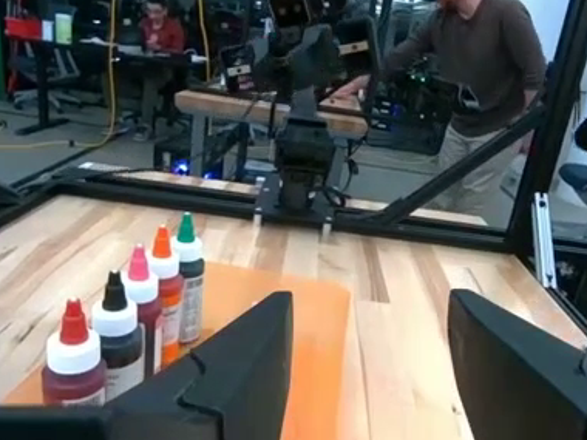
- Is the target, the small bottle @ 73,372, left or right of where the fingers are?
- Left, as far as I can tell.
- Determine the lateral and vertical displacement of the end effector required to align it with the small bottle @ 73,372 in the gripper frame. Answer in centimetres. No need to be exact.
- Move the gripper 15 cm to the left and 12 cm down.
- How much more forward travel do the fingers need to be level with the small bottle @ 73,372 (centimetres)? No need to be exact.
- The small bottle @ 73,372 is 14 cm ahead.
